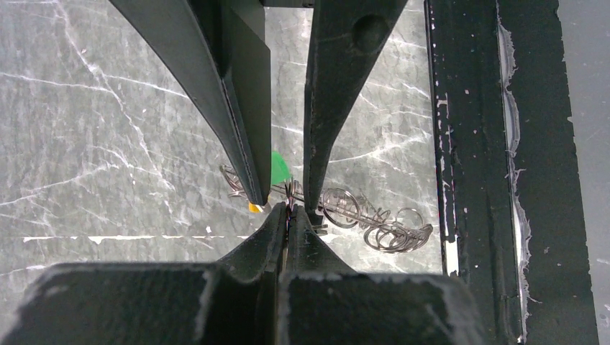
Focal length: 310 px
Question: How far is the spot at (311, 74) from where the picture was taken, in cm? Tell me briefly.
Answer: The camera is separated from the spot at (311, 74) by 7.9 centimeters.

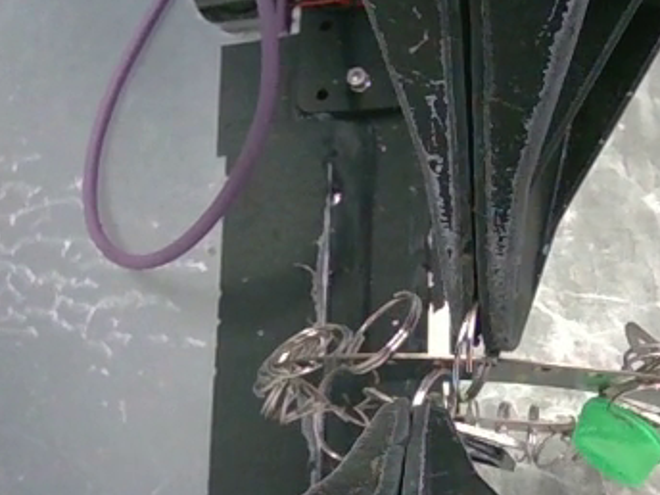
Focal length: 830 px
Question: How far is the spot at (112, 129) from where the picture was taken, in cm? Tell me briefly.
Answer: The camera is separated from the spot at (112, 129) by 48.2 centimeters.

